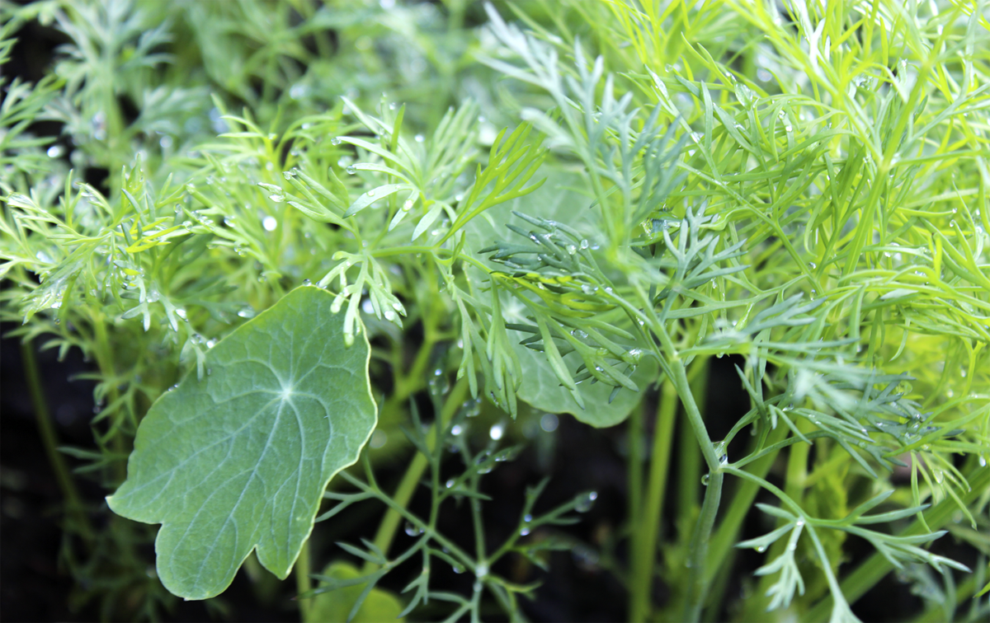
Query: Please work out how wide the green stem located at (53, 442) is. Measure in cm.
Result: About 0.3 centimeters
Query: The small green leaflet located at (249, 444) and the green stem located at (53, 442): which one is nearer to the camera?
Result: The small green leaflet
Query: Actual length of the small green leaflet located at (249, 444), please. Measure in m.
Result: About 0.048 meters
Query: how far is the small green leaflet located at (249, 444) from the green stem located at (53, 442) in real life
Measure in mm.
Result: About 78 millimeters
